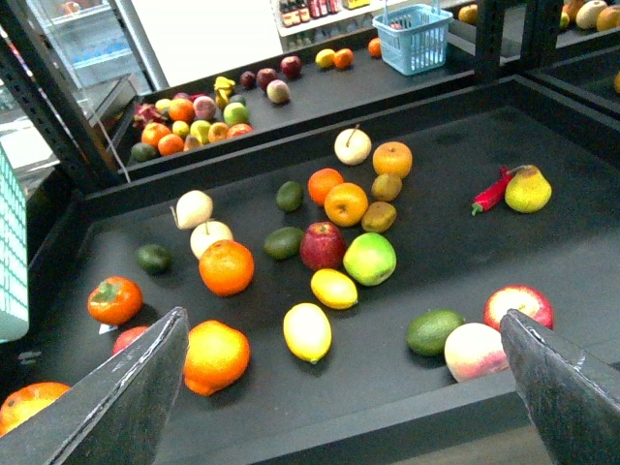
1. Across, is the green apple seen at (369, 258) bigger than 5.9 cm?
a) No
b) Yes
b
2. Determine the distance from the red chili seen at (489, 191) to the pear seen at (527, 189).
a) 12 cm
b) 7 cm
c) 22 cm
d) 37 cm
b
